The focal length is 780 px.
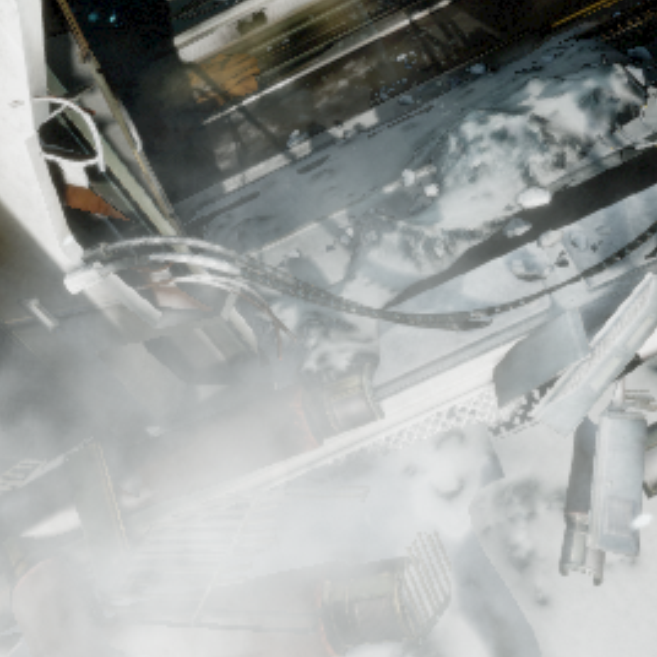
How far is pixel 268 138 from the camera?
25.5 ft

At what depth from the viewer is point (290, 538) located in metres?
4.25

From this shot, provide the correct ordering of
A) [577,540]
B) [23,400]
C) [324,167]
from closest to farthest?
1. [577,540]
2. [23,400]
3. [324,167]

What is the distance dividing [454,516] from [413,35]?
558 cm

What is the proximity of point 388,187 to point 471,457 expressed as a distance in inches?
84.3

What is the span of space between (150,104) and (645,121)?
695 centimetres

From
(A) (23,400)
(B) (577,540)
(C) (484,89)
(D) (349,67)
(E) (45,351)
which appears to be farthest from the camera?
(D) (349,67)

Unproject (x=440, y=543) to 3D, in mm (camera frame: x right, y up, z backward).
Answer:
(518, -921, -3799)

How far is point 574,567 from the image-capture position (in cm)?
335

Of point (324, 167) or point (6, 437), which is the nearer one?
point (6, 437)

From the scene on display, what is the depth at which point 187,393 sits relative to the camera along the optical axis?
484 cm

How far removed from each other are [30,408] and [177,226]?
1501mm

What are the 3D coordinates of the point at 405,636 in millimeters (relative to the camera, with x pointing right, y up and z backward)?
(331, -1203, -3526)

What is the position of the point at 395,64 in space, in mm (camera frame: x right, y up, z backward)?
(686, 2690, -7594)

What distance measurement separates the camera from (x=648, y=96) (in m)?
4.76

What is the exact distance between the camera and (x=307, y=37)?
29.7ft

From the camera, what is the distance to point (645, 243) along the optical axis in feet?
13.2

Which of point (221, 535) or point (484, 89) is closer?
point (221, 535)

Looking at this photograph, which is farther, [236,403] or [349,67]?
[349,67]

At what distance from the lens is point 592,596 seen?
3506 millimetres

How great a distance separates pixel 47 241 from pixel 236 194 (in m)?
3.76

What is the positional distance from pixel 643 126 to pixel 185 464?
3.32 meters

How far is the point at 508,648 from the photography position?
11.7 ft
